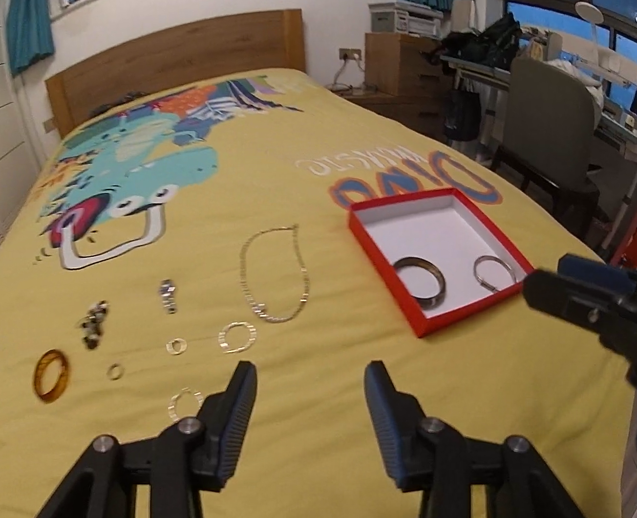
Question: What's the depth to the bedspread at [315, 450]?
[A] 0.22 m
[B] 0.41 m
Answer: A

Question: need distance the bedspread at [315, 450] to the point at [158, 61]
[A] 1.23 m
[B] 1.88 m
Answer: B

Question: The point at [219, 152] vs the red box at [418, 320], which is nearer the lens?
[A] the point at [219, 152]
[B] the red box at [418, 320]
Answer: B

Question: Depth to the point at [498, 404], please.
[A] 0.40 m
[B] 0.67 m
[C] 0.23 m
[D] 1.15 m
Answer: C

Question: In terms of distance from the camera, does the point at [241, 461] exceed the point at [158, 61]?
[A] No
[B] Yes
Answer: A

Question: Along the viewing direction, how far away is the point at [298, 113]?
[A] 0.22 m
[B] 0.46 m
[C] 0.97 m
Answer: C

